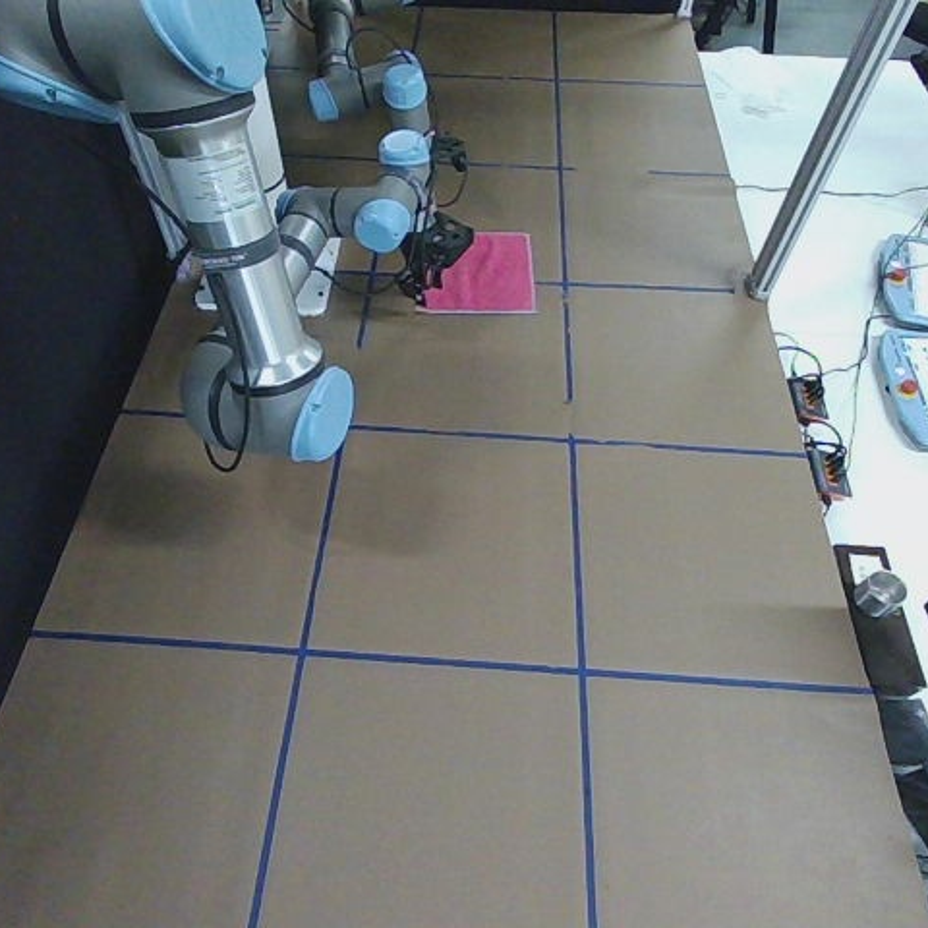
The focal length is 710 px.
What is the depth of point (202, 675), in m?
1.00
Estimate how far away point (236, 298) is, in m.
0.75
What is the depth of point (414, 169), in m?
1.10
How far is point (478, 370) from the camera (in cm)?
133.2
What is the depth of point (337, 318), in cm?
140.6
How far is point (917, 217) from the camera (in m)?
1.75
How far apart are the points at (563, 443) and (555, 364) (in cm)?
18.3
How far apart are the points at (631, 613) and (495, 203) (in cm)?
99.8
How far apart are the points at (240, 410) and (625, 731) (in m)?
0.66
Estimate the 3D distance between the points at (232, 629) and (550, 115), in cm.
150.0
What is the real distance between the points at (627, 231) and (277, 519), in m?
0.99
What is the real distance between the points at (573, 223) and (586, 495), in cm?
70.5
